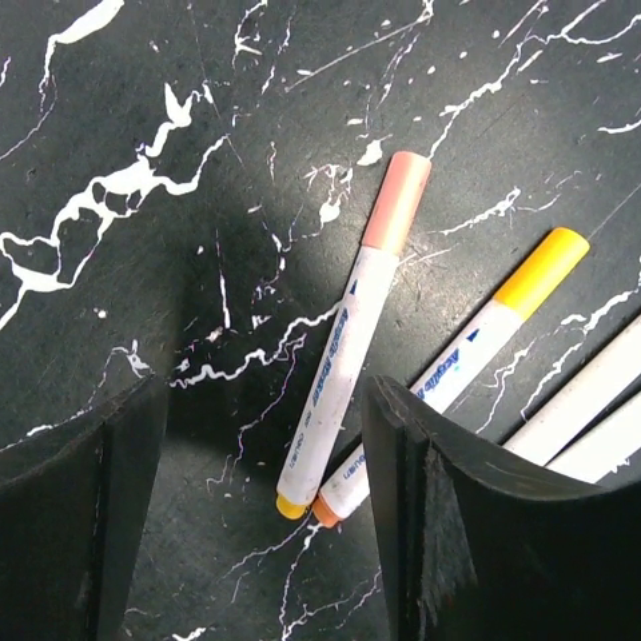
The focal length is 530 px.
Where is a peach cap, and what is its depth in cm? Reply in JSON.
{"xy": [398, 198], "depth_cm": 15.8}
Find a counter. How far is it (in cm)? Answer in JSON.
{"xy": [24, 160], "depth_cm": 16.6}
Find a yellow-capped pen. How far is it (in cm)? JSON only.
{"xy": [472, 361], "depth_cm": 16.5}
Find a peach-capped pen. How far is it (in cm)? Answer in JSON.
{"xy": [338, 387], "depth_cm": 16.7}
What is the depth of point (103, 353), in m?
0.18
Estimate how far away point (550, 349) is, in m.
0.17
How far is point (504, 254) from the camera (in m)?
0.17
